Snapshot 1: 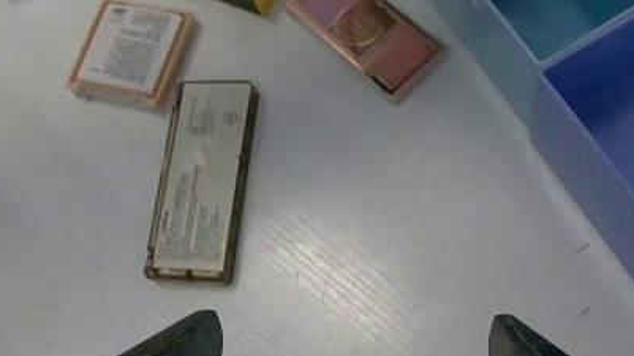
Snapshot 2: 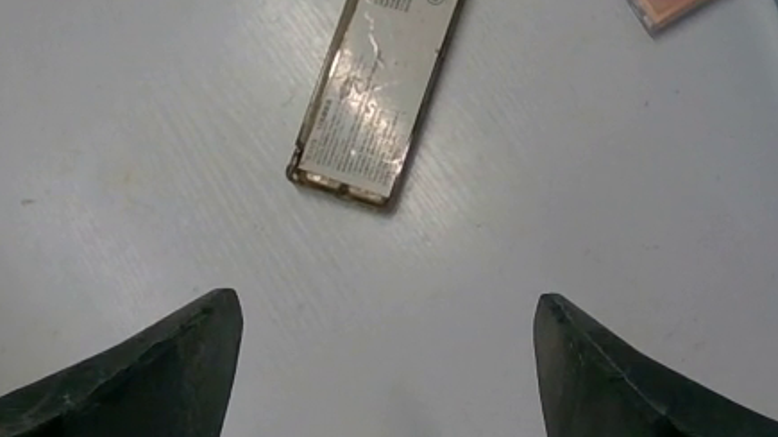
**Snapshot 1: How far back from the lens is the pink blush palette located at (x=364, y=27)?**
That's 38.9 centimetres.

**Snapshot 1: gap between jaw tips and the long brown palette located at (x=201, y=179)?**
25.5 centimetres from the fingertips.

